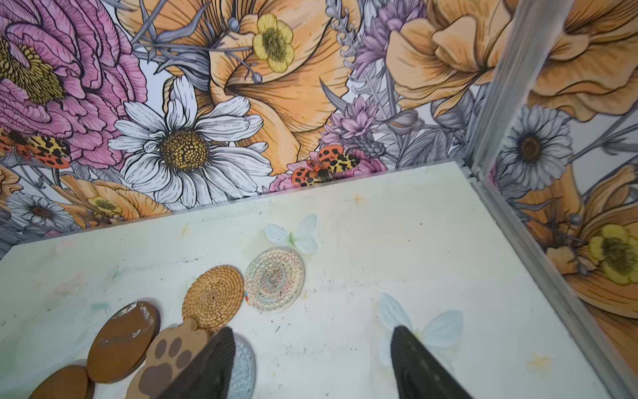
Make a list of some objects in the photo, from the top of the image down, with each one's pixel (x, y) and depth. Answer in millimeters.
- woven wicker coaster: [274, 279]; 371 mm
- woven wicker coaster: [216, 296]; 373 mm
- brown round coaster: [121, 345]; 348 mm
- brown paw print coaster: [172, 349]; 329 mm
- gray round coaster: [242, 382]; 292 mm

